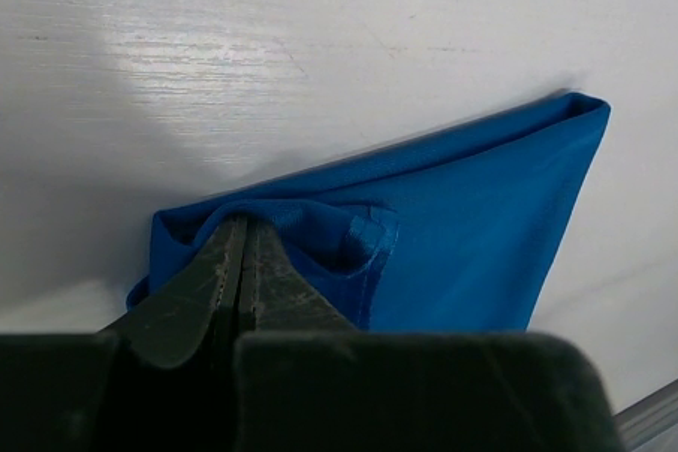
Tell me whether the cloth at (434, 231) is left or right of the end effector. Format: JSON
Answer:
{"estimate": "right"}
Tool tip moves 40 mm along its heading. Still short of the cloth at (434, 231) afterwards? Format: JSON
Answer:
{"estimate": false}
